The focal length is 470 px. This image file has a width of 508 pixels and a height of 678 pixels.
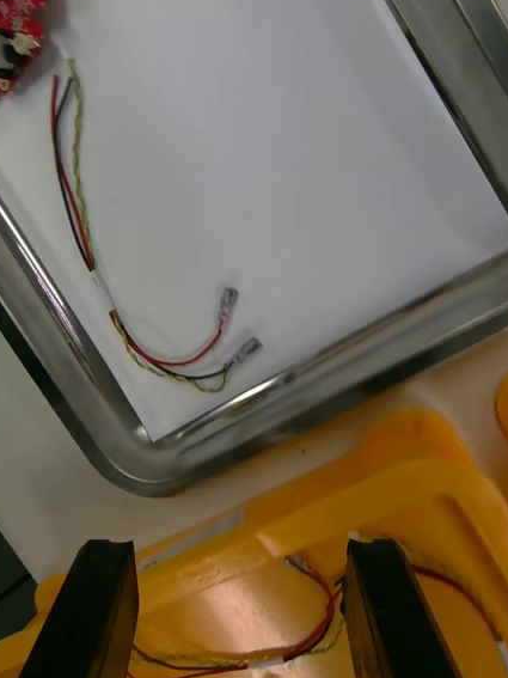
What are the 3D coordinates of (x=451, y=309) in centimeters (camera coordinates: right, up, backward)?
(8.6, 1.3, -20.8)

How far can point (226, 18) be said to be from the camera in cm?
20.8

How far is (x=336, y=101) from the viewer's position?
0.684 feet

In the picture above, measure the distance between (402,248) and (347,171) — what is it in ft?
0.14

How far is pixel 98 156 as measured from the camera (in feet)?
0.77

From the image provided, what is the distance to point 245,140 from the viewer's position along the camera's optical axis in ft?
0.72

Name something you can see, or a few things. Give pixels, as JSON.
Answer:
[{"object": "cable", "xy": [121, 325]}]

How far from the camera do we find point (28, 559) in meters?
0.32

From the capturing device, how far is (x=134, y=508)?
292mm

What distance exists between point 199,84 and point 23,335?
0.15m

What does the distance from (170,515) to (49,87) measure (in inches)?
9.76

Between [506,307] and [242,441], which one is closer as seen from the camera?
[506,307]

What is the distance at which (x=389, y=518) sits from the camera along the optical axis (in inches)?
10.09

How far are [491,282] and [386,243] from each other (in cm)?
4.8

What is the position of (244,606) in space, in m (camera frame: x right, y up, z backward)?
(-0.006, -0.162, -0.289)

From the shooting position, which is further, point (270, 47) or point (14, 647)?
point (14, 647)

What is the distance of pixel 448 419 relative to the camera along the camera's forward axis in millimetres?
240

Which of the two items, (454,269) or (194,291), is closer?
(454,269)
